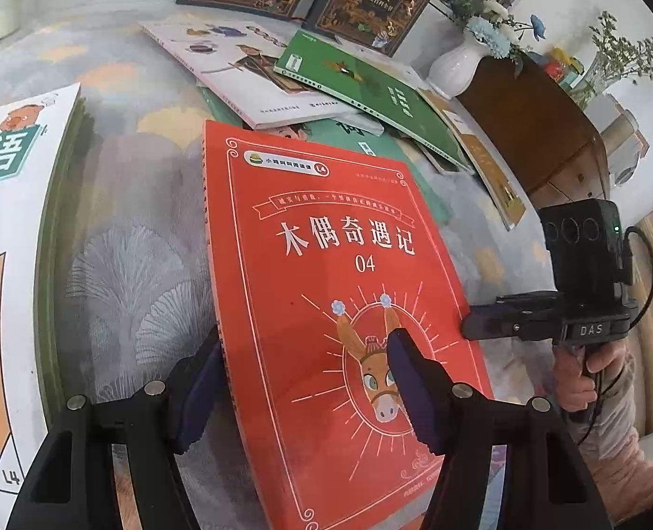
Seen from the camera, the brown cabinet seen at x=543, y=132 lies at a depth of 45 cm.
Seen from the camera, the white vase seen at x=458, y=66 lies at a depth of 46 cm.
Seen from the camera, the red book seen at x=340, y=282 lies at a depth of 14 cm.
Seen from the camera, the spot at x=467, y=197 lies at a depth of 28 cm.
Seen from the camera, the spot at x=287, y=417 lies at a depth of 10 cm.
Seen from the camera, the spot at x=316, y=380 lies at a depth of 12 cm.
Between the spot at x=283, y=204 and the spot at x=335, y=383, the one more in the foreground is the spot at x=335, y=383.
